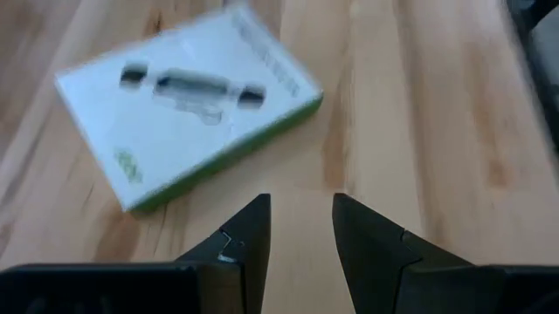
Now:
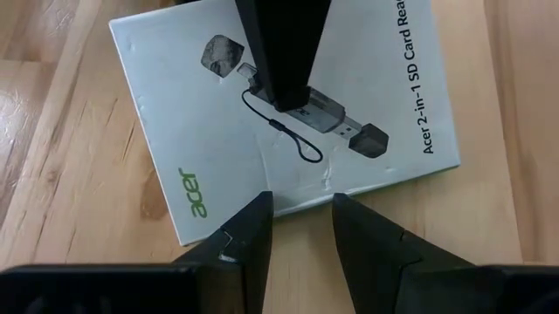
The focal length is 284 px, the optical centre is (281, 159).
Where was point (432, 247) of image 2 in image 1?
on the gripper
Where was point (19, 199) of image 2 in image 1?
out of view
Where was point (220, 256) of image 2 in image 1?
on the gripper
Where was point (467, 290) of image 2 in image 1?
on the gripper
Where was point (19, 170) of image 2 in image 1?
out of view
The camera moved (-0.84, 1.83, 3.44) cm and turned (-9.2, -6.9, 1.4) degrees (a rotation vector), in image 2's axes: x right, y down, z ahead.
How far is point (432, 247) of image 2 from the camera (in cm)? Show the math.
Match in image 1: it moves with the camera, so can't triangulate
Estimated depth ≈ 6.6 cm
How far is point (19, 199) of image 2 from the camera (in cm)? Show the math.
Match in image 1: out of view, so can't triangulate
Estimated depth ≈ 10.4 cm
